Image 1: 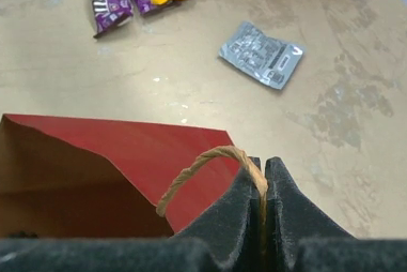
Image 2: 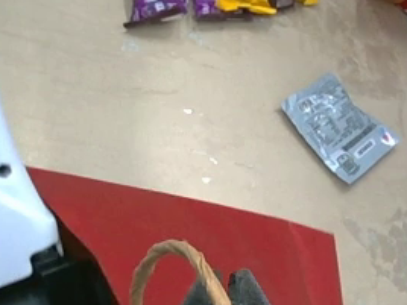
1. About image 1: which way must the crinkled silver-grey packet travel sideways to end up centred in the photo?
Left
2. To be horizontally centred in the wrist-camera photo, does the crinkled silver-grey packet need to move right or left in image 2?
Left
